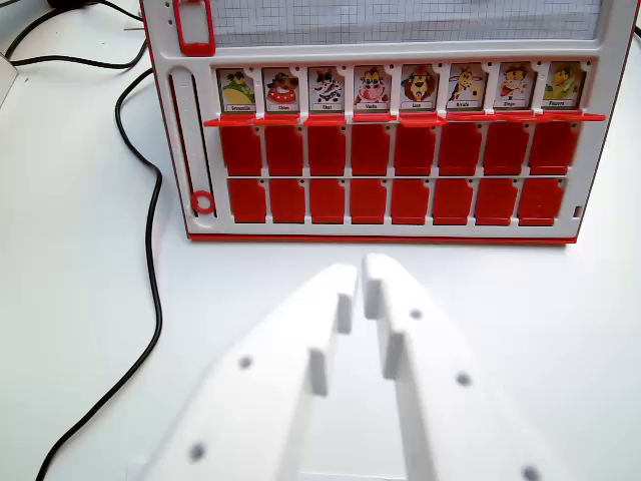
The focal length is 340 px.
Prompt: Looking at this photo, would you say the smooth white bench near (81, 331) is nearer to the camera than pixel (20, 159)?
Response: yes

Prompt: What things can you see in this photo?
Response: A red and white game board, picture cards, black cables, a white surface and gripper fingers.

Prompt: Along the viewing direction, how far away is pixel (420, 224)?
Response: 0.272 m

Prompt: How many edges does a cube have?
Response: Twelve edges

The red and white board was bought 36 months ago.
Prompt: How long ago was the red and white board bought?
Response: 36 months ago

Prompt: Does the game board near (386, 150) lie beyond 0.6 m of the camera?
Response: no

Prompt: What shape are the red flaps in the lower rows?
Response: The red flaps are roughly rectangular.

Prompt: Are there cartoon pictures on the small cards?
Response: Yes, the small cards show cartoon pictures.

